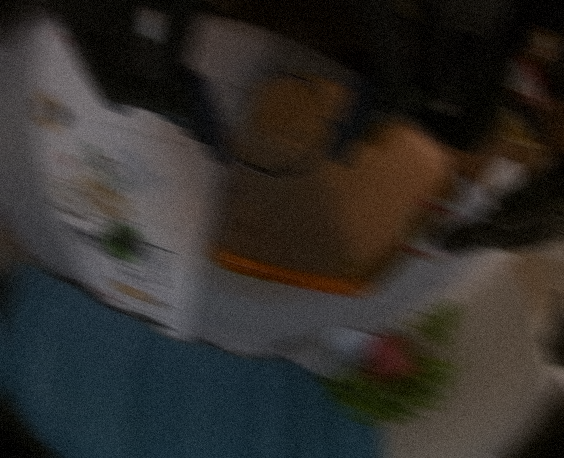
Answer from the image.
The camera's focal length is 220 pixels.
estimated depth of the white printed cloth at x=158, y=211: 23 centimetres.
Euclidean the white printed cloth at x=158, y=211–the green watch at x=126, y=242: 7 centimetres.
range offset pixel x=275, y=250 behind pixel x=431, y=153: 10 centimetres.
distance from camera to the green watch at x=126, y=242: 24 centimetres.
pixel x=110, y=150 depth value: 18 centimetres.
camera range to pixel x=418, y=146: 18 centimetres.
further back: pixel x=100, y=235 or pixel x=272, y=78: Pixel x=100, y=235.
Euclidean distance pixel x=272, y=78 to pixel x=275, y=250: 20 centimetres.
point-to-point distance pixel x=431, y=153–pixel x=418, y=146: 2 centimetres.
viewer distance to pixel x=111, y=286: 38 centimetres.
